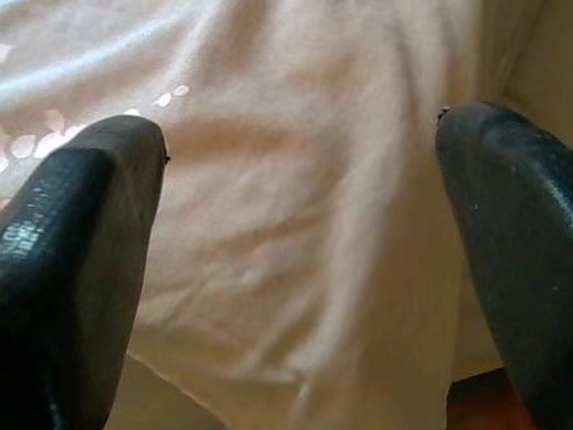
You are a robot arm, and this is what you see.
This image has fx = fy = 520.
the surface at (513, 374) vs the surface at (379, 176) nearer = surface at (513, 374)
nearer the camera, the surface at (380, 272) or the surface at (54, 200) = surface at (54, 200)
lens-to-surface at (546, 225) distance (centimetres) = 6
